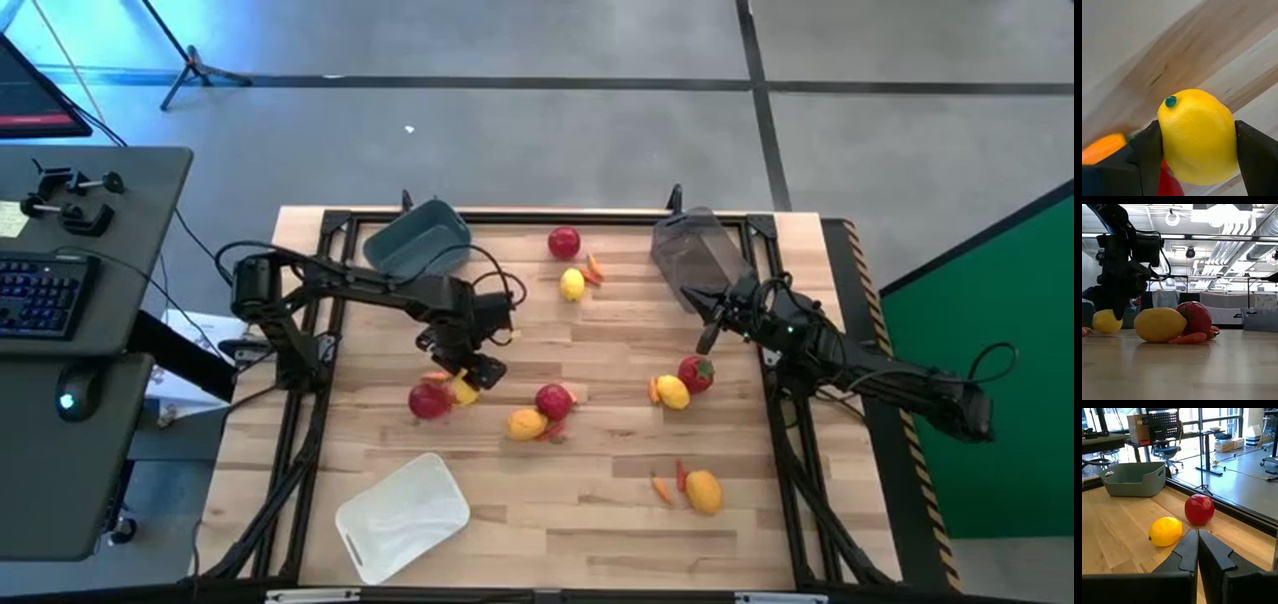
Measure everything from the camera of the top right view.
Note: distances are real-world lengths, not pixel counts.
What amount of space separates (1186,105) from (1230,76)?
5.3 cm

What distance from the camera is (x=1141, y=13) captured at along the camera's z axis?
0.306 ft

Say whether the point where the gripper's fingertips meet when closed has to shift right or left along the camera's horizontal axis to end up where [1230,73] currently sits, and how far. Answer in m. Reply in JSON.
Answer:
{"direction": "right", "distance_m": 0.025}

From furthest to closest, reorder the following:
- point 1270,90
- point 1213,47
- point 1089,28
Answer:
point 1270,90
point 1213,47
point 1089,28

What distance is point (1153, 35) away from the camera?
10.1 centimetres

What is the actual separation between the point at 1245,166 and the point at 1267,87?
84mm

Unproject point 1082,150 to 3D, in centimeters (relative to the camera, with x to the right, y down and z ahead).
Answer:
(-7.1, 3.8, 12.9)

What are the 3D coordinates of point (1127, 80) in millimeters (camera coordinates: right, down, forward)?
(-32, -11, 110)

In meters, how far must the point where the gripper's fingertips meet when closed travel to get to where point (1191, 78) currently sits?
0.036

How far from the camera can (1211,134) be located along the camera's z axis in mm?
90

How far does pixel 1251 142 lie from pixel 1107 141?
0.303 feet

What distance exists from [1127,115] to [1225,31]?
0.085 m

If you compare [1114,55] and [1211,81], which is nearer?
[1114,55]

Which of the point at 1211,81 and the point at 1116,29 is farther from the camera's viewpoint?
the point at 1211,81

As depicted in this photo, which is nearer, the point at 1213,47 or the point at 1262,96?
the point at 1213,47

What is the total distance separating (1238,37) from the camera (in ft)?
0.376

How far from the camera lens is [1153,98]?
0.400 ft

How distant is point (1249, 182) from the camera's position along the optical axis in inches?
3.12

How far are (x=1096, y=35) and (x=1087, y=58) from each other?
0.047 feet

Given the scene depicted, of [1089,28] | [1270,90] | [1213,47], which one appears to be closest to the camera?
[1089,28]

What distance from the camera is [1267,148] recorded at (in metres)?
0.068

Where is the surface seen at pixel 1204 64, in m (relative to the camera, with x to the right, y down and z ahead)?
(0.017, -0.022, 0.118)

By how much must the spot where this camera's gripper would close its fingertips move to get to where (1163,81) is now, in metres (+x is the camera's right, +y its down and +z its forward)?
(-0.023, -0.031, 0.008)

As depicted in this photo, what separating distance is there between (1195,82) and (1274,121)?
0.098m

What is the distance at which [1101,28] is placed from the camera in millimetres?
93

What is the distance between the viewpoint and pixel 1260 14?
0.110m

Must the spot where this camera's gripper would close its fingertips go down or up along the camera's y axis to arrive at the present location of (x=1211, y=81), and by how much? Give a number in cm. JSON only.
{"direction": "up", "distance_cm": 3.2}
